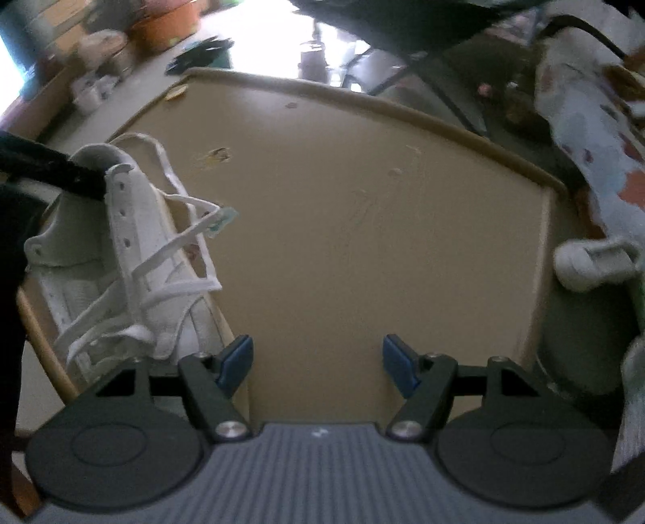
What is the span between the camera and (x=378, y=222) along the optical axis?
0.211 m

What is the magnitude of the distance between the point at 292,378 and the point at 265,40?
1.957m

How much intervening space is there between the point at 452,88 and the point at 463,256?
126.2 cm

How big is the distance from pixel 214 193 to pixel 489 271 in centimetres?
22.2

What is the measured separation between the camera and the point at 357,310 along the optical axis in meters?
0.184

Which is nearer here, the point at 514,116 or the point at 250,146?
the point at 250,146

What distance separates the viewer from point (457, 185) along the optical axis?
0.734ft

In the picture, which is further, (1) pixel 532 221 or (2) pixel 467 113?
(2) pixel 467 113

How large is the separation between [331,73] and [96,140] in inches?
47.07

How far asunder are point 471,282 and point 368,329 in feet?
0.261

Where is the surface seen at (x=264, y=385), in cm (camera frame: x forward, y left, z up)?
(16.5, 3.2, -6.7)

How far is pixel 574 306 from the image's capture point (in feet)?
1.200

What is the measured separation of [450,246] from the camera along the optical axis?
0.199 m

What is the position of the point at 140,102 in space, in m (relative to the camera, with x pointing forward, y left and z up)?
(1.214, 0.960, 0.900)

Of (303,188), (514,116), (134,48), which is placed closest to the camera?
(303,188)

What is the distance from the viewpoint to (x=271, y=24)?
1.566 m

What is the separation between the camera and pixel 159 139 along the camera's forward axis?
281 mm

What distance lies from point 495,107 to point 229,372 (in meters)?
1.368

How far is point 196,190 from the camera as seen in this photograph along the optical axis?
0.782 feet

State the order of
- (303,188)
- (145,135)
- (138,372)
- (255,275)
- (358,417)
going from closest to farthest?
(138,372)
(358,417)
(255,275)
(303,188)
(145,135)

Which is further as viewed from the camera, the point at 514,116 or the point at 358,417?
the point at 514,116

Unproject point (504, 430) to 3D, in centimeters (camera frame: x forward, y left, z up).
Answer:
(4.8, -3.9, -3.4)

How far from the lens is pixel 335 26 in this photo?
63.0cm
